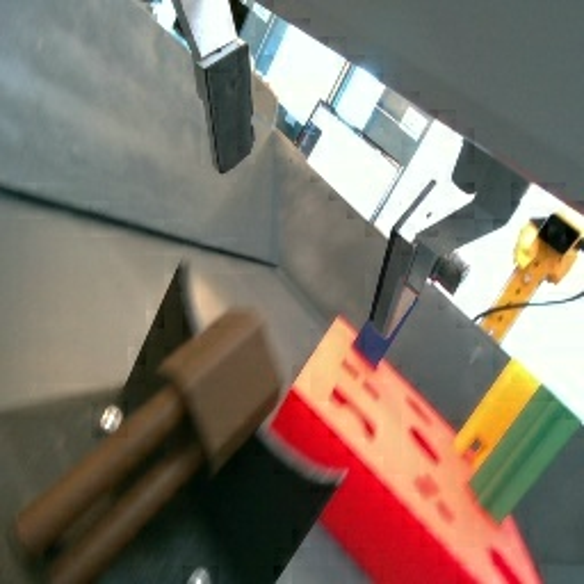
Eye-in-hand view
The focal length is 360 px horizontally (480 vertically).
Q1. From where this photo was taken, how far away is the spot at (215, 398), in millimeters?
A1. 142

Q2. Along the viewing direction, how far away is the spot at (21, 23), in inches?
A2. 11.6

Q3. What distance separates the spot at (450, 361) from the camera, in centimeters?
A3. 52.8

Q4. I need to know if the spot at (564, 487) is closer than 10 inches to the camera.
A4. Nope

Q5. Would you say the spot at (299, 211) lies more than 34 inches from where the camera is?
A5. Nope

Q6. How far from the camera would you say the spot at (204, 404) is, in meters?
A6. 0.139

